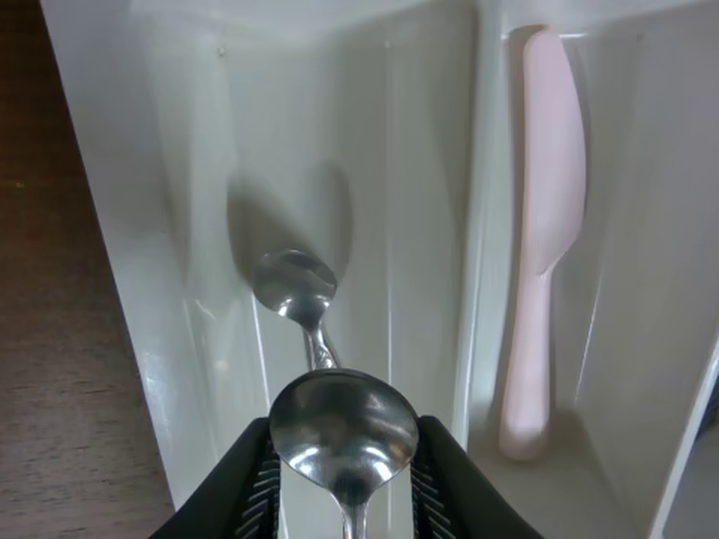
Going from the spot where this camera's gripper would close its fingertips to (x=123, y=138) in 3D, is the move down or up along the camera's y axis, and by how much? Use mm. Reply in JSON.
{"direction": "up", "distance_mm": 64}

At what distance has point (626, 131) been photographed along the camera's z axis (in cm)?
15.6

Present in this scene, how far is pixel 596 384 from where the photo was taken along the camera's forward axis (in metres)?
0.20

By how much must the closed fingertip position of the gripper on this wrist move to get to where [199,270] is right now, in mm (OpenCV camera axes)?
(-48, -34, 58)

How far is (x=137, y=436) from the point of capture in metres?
0.20

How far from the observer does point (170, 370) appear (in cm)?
13.6

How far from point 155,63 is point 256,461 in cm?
9.5

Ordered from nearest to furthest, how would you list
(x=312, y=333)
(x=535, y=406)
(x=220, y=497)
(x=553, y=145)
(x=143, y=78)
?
(x=220, y=497), (x=143, y=78), (x=553, y=145), (x=312, y=333), (x=535, y=406)

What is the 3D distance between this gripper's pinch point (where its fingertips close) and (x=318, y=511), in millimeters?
153

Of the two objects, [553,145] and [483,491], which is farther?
[553,145]

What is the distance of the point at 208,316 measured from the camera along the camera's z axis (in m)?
0.16

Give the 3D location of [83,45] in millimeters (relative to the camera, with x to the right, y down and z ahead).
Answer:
(-58, -47, 100)

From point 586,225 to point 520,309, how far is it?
3.9cm

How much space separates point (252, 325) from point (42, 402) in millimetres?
91

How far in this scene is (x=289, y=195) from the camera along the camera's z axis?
0.16 m

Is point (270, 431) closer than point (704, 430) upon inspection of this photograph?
Yes

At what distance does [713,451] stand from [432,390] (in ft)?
0.44

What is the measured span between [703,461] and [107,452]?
10.19 inches

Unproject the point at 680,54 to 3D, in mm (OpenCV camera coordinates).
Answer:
(88, -59, 134)

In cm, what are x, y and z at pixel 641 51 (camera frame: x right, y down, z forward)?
(8.3, -6.4, 14.3)

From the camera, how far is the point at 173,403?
14.0 centimetres

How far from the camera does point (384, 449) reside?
0.09 m

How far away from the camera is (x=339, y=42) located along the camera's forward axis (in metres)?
0.14

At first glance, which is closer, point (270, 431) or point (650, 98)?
point (270, 431)

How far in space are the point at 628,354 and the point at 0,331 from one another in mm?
230

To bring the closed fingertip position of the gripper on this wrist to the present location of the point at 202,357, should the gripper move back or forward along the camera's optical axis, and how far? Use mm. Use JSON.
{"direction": "forward", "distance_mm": 59}

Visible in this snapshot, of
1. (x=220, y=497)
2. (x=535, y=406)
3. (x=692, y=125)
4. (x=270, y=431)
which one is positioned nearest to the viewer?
(x=220, y=497)
